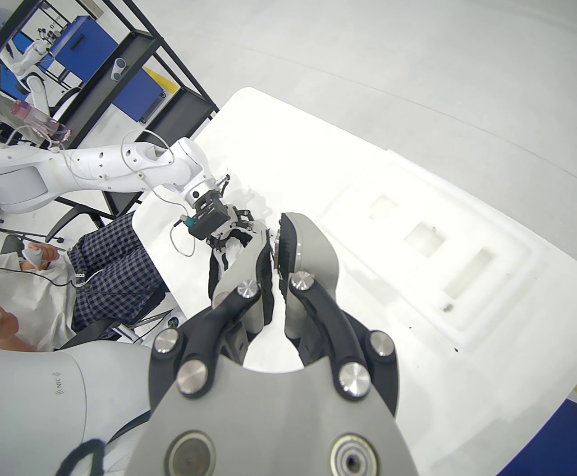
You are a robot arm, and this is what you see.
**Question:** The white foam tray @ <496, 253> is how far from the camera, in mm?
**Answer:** Around 323 mm.

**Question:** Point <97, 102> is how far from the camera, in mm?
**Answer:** Around 859 mm.

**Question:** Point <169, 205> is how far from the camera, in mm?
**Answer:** Around 666 mm.

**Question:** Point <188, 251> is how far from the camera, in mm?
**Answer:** Around 586 mm.

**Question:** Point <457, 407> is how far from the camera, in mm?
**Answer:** Around 309 mm.

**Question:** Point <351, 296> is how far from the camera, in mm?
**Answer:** Around 413 mm.

